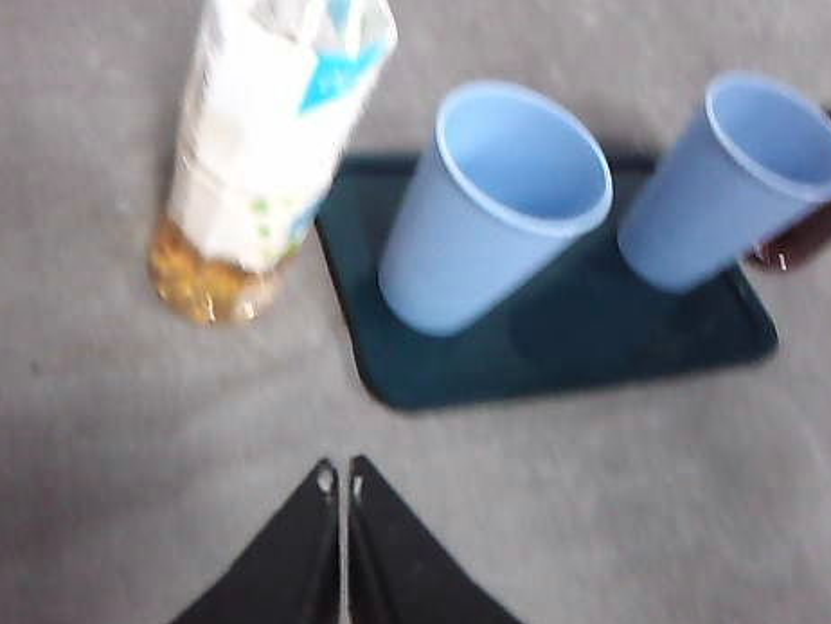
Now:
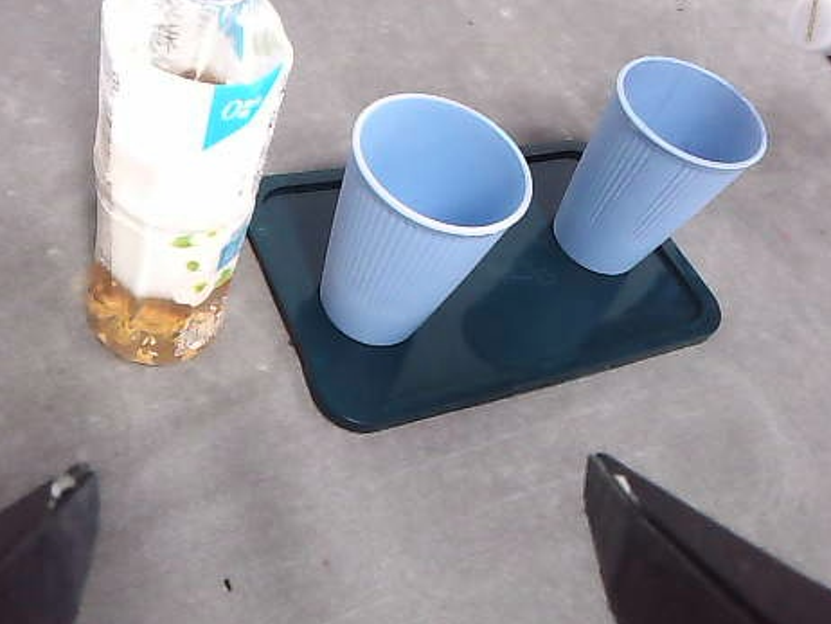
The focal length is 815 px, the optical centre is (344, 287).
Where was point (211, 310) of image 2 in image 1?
[273, 278]
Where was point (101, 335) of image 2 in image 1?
[162, 290]
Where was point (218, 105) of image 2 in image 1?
[318, 73]
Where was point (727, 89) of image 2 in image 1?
[815, 117]
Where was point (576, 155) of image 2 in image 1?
[647, 168]
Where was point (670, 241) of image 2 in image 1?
[735, 266]
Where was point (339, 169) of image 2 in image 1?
[410, 156]
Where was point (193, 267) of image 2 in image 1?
[264, 233]
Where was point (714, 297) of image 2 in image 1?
[773, 325]
